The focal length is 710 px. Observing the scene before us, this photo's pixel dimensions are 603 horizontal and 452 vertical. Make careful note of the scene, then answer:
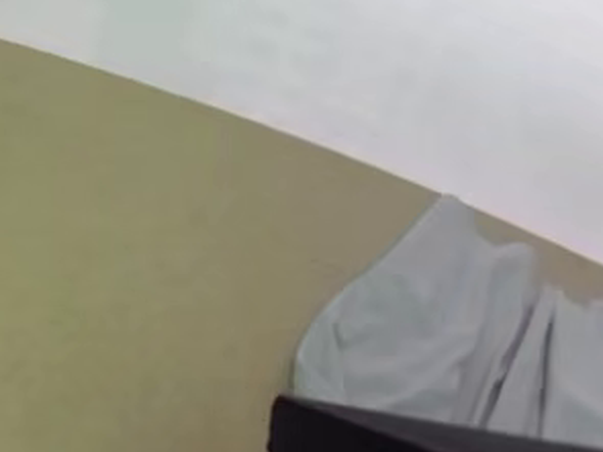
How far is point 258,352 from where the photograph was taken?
412mm

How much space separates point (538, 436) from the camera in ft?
1.520

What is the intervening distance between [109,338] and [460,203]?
0.364 meters

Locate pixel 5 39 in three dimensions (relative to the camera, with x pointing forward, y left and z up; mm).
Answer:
(537, 240, 158)

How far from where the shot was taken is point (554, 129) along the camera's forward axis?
2.043 feet

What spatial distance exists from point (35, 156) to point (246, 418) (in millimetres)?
227

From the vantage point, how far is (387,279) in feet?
1.677

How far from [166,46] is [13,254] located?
10.01 inches

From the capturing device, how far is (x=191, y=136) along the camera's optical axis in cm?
53.8

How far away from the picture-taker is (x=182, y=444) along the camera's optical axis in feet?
1.138

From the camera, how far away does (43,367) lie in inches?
13.46

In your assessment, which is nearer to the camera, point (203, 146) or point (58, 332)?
point (58, 332)

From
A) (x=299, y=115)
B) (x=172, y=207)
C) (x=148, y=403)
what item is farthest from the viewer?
(x=299, y=115)

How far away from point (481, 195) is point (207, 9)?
307mm

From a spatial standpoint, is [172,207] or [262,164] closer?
[172,207]

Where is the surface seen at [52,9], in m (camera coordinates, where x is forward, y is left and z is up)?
(0.540, 0.199, 0.182)

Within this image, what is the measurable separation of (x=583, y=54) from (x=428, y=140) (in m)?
0.165

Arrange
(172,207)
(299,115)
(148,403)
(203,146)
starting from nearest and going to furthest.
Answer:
1. (148,403)
2. (172,207)
3. (203,146)
4. (299,115)

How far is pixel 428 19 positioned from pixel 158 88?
0.762 ft

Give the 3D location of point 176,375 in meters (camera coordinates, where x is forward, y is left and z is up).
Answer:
(0.376, 0.066, -0.081)

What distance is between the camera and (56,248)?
0.402 metres

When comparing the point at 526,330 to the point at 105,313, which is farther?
the point at 526,330

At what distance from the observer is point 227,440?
1.183 ft
